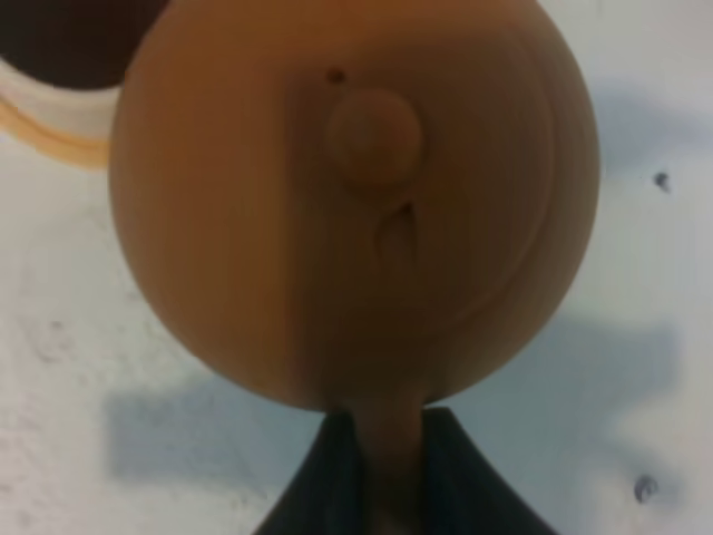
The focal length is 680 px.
(1) From the camera, how far is the spot at pixel (329, 330) in inches? Digits only.
Solution: 4.7
(2) Along the viewing direction, how far away is the spot at pixel (19, 398) in inches? Digits only.
Solution: 6.5
(3) Give me the depth of the spot at pixel (289, 140). (Unit: inches) Digits only.
Solution: 4.7
(4) Estimate the distance between the camera and the spot at pixel (552, 366). (Unit: inches) Digits only.
Solution: 8.4
(5) What's the distance to the spot at pixel (202, 47) from the camera position in inches? Digits only.
Solution: 4.8
